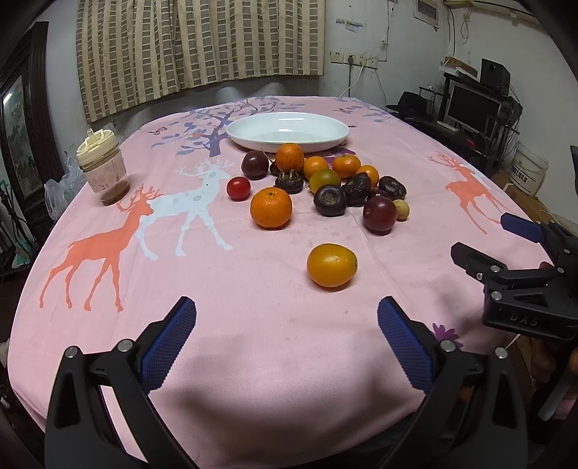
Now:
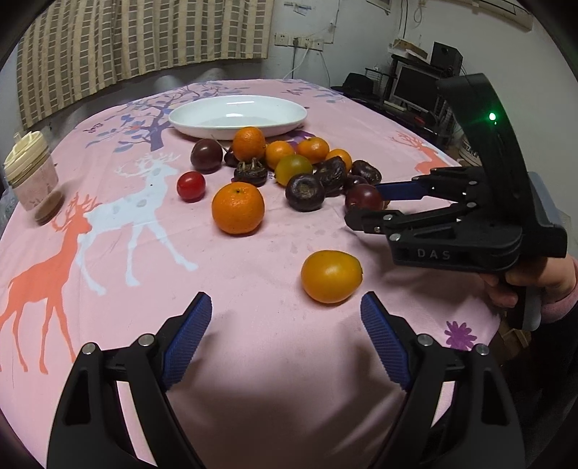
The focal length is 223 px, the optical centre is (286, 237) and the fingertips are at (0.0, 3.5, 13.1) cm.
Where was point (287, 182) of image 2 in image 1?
[315, 190]
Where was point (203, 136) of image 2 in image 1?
[254, 148]
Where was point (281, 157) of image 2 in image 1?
[315, 170]
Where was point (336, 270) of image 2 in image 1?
[333, 259]
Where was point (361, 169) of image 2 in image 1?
[386, 184]
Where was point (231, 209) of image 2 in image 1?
[263, 207]
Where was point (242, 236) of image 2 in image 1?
[271, 230]
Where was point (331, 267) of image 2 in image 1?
[330, 256]
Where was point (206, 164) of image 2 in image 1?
[254, 172]
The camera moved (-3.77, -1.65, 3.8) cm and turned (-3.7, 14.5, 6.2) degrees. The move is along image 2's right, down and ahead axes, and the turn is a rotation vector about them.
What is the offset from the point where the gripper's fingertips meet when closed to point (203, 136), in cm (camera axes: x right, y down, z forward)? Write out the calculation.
In image 1: (254, 148)
Lens distortion: too large to triangulate
Depth by eye ≈ 28.3 cm
Right of the camera ≈ -12.0 cm
Down from the camera ≈ -14.7 cm
Offset = (right, down, depth) − fingertips = (-12.0, -14.7, 28.3) − (0.0, 3.5, 13.1) = (-12.0, -18.2, 15.2) cm
Between the fingers? no
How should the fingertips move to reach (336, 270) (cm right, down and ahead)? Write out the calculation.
In image 1: (333, 259)
Lens distortion: small
With the camera's turn undone = (333, 259) rotated by (3.7, -14.5, -6.2) degrees = (277, 242)
Parallax in x = 277 − 336 = -59 px
Pixels from centre = 277 − 286 = -9 px
Depth = (focal length × move right − pixels from centre × move ahead) ÷ parallax = (223 × (-3.77) − (-9) × 3.8) ÷ (-59) = (-840.71 − (-34.2)) ÷ (-59) = -806.51 ÷ (-59) = 13.7 cm
Right of the camera = (x − centre x) × depth ÷ focal length = (336 − 286) × 13.7 ÷ 223 = 3.1 cm
Down from the camera = (y − centre y) × depth ÷ focal length = (270 − 237) × 13.7 ÷ 223 = 2.0 cm
Offset = (right, down, depth) − fingertips = (3.1, 2.0, 13.7) − (0.0, 3.5, 13.1) = (3.1, -1.5, 0.6) cm
Between the fingers? maybe
